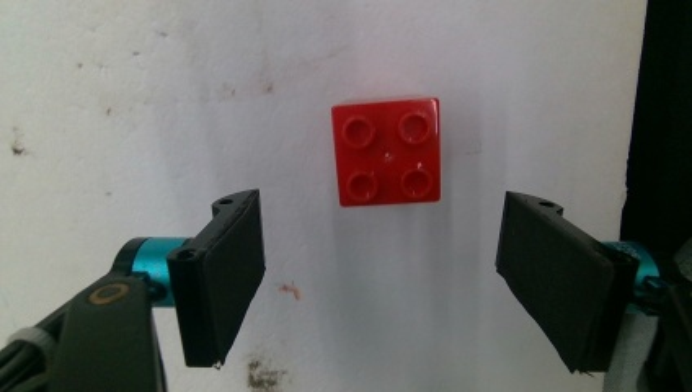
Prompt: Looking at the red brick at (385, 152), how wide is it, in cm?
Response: About 3.1 centimetres, judging by the image.

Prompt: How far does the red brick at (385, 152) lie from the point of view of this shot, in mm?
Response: That's 109 millimetres.

